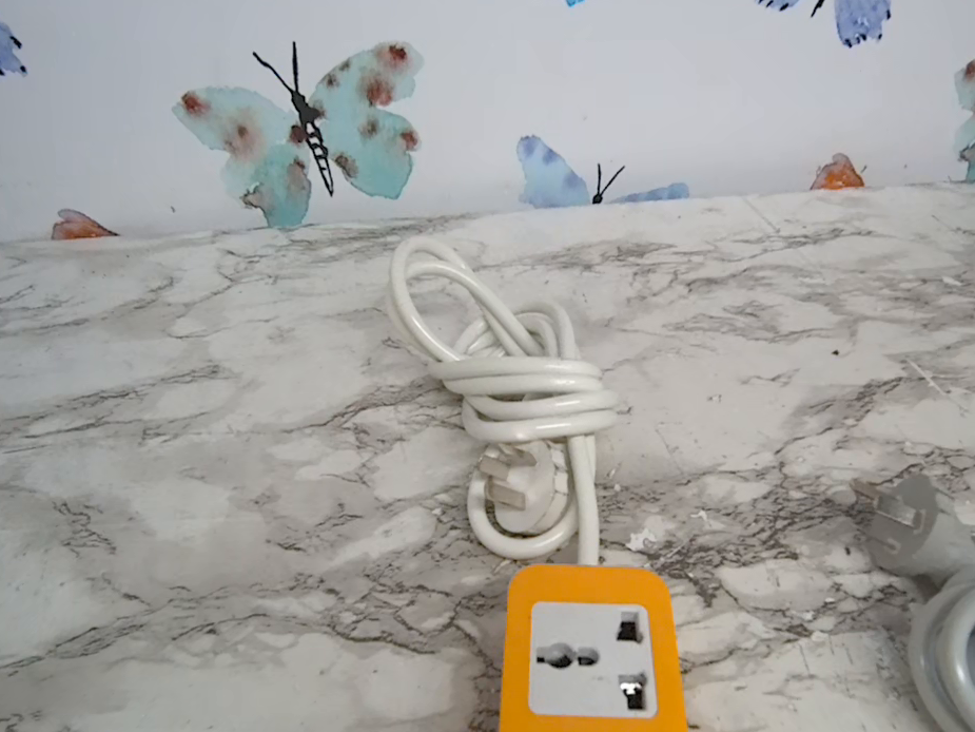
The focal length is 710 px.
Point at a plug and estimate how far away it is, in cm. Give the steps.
Pixel: (918, 539)
Endpoints: (874, 559), (943, 503)
Span in pixels = √((943 − 874)² + (559 − 503)²) = 89 px
Actual span ≈ 3.0 cm
Depth = focal length × actual span / span in pixels = 710 × 3.0 / 89 = 23.9 cm
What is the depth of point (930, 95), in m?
0.53
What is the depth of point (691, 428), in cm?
32.6
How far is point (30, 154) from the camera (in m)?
0.43
